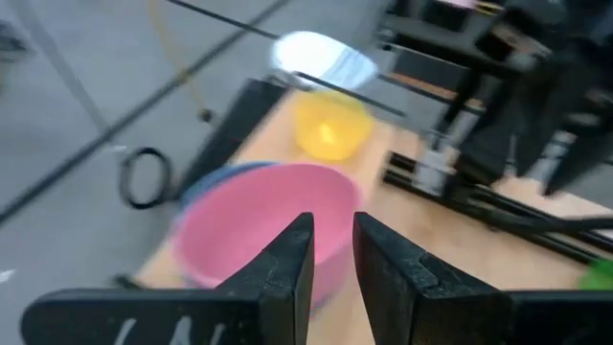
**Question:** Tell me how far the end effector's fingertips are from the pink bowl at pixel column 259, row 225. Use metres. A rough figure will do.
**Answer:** 0.22 metres

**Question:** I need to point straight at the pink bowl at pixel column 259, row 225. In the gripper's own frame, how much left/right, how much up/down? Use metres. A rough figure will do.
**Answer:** left 0.06 metres, then down 0.10 metres

